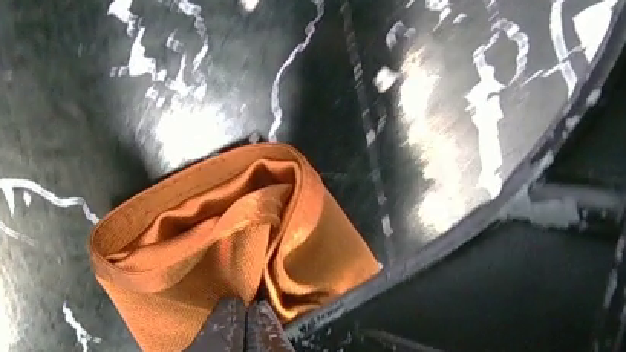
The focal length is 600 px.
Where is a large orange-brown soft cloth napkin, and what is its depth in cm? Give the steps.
Location: (247, 224)
Edges: (120, 310), (327, 194)
Span in the image = √((327 - 120)² + (310 - 194)²) = 237 px
True span ≈ 6.5 cm
Depth = focal length × true span / span in the image = 600 × 6.5 / 237 = 16.5 cm
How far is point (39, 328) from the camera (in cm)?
17.8
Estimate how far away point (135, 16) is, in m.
0.165
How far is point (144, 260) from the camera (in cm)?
16.1
